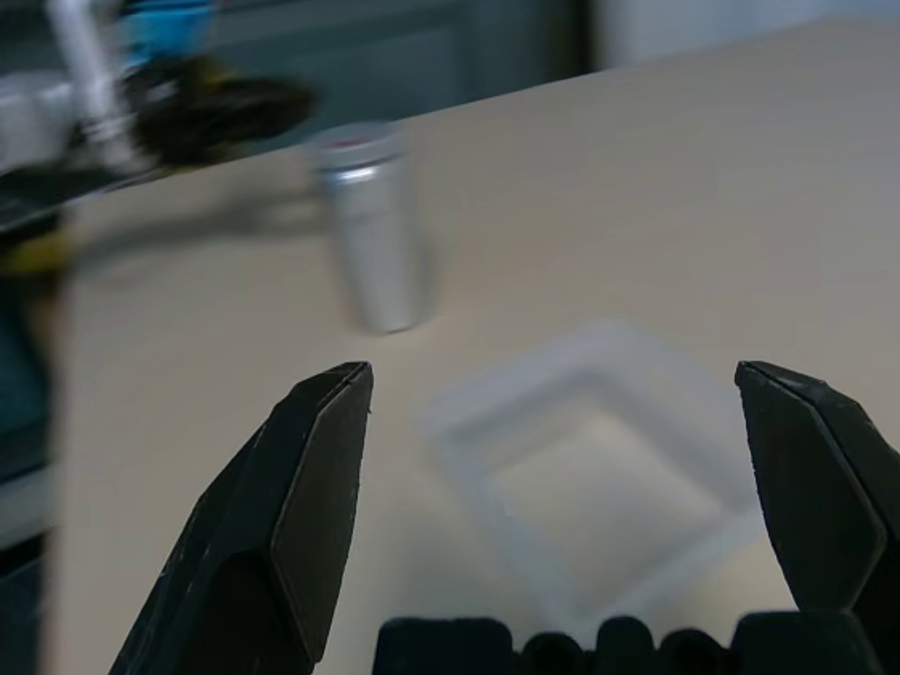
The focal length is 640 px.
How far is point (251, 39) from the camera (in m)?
1.295
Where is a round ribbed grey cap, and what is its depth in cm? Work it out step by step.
Location: (347, 146)
Edge pixels: (312, 155), (402, 133)
Size in the image = √((402 - 312)² + (155 - 133)²) = 93 px
Physical size ≈ 5.0 cm
Depth = focal length × physical size / size in the image = 640 × 5.0 / 93 = 34.4 cm
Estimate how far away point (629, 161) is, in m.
0.611
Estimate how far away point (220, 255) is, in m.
0.511
